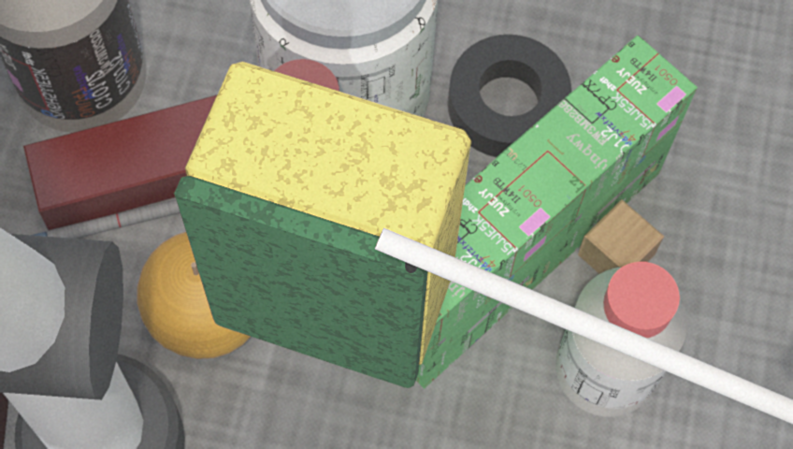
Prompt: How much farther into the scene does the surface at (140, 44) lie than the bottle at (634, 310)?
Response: 14.0 centimeters.

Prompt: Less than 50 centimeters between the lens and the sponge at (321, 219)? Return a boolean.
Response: True

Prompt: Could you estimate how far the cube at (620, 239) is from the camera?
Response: 71.1 centimeters.

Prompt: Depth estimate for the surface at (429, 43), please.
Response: 69.0 centimeters.

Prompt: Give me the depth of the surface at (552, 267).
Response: 72.5 centimeters.

